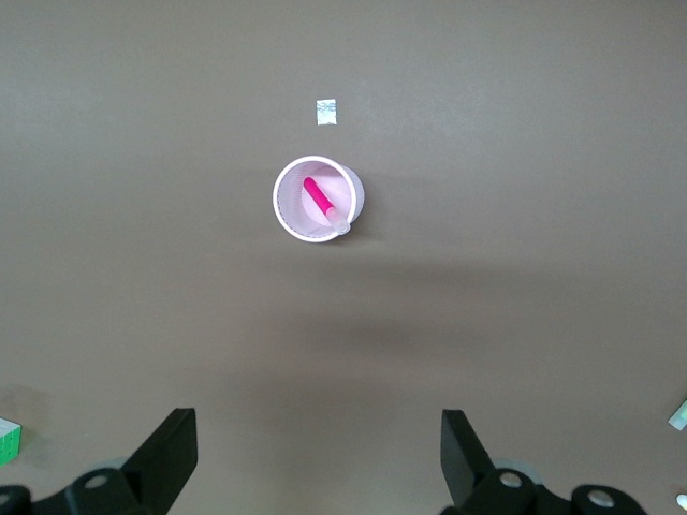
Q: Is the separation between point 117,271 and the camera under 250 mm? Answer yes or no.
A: No
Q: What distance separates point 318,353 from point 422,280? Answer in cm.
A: 17.8 cm
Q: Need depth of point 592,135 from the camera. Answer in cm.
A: 47.4 cm
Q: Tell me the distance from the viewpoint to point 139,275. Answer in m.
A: 0.603 m
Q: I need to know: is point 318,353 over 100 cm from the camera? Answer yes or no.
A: No
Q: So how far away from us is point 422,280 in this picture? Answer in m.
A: 0.539 m
